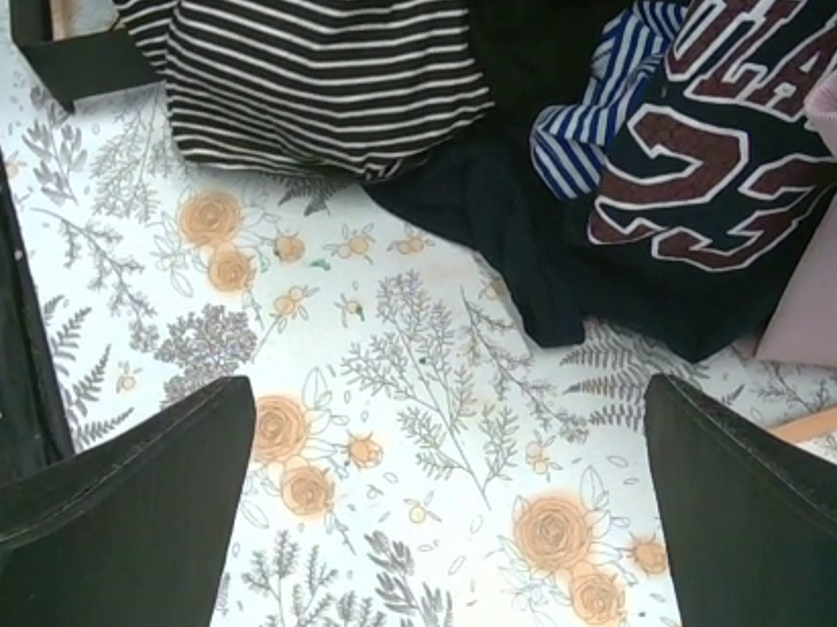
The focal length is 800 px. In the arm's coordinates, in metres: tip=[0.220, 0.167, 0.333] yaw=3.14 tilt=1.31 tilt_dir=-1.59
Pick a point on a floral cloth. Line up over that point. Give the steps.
Floral cloth: at (447, 599)
Going straight down, the gripper lands at: (418, 571)
Offset right in the image ≈ 0.016 m
Offset up in the image ≈ -0.014 m
Image right, in the arm's axes = (cos(yaw), sin(yaw)) = (cos(3.14), sin(3.14)) = (-1.000, 0.002)
Image up, in the arm's axes = (-sin(yaw), cos(yaw)) = (-0.002, -1.000)
Move = offset right × image right + offset up × image up = 0.016 × (-1.000, 0.002) + (-0.014) × (-0.002, -1.000) = (-0.016, 0.014) m
Target = tip + move = (0.220, 0.167) + (-0.016, 0.014) = (0.204, 0.181) m
Distance to move = √((-0.016)² + 0.014²) = 0.021 m
Lined up before the move (within 0.02 m)? 0.021 ≥ 0.02, so no
